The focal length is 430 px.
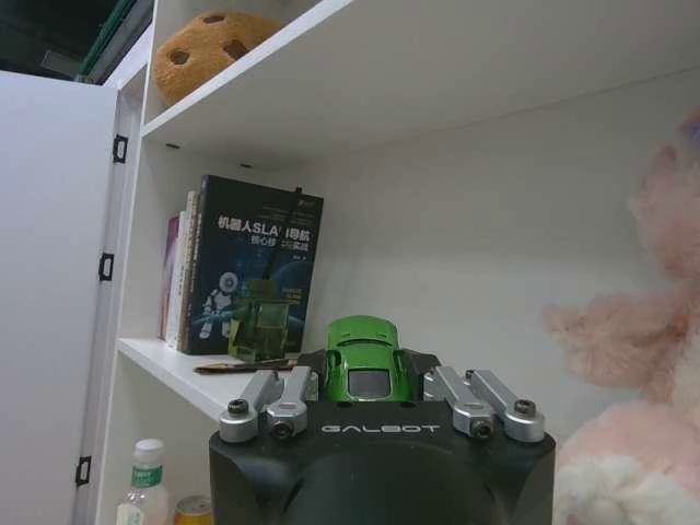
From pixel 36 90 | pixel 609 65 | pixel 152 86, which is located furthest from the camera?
pixel 36 90

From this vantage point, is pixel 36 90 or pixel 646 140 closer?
pixel 646 140

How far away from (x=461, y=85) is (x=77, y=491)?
2258 millimetres

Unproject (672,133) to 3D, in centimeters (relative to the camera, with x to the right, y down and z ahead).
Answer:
(27.0, -11.0, 35.0)

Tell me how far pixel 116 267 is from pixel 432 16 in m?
1.890

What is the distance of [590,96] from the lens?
1.316 ft

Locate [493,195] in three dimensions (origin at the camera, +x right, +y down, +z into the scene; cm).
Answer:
(16.4, -7.8, 47.0)

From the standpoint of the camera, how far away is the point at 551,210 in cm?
42.0

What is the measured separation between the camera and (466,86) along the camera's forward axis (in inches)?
16.15

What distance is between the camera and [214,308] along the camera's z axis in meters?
0.622

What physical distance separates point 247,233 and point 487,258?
352 millimetres

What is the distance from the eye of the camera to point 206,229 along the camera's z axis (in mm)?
612

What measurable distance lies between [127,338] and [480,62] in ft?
2.122

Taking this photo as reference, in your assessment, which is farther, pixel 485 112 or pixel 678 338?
pixel 485 112

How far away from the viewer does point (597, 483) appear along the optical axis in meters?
0.170

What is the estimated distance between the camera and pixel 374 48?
14.19 inches

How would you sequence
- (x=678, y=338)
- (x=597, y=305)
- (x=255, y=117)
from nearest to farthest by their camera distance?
(x=678, y=338), (x=597, y=305), (x=255, y=117)

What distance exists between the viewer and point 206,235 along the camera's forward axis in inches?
24.09

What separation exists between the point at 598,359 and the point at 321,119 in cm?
41.3

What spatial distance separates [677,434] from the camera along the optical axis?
19.5 cm

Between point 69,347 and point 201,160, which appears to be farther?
point 69,347

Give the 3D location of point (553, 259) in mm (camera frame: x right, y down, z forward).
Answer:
(203, -7, 413)

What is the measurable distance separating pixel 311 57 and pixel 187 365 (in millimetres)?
391
